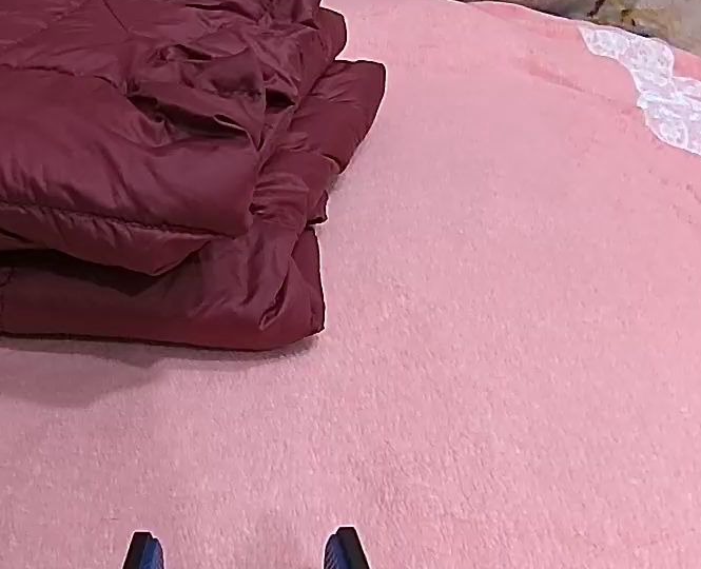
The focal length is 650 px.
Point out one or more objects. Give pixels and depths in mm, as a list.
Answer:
- pink blanket (606, 423): 190 mm

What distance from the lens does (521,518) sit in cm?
15.6

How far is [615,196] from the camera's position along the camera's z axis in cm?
33.2

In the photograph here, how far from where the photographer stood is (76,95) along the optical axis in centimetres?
16.3

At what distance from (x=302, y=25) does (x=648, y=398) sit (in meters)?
0.197

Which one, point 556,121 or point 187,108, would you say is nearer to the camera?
point 187,108

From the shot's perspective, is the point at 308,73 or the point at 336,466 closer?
the point at 336,466

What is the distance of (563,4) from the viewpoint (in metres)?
0.641

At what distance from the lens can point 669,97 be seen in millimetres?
513

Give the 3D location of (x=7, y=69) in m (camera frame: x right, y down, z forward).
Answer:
(-0.100, -0.070, 0.172)

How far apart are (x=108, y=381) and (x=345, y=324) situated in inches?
3.03

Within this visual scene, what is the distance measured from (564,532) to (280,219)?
0.124m

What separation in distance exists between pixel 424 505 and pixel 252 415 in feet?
0.171

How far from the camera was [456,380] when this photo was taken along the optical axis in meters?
0.195

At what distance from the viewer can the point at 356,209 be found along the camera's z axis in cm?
27.6

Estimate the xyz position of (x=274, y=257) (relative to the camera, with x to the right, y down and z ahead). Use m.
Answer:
(-0.022, -0.008, 0.189)

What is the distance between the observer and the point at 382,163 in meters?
0.317

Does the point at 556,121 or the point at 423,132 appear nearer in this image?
the point at 423,132
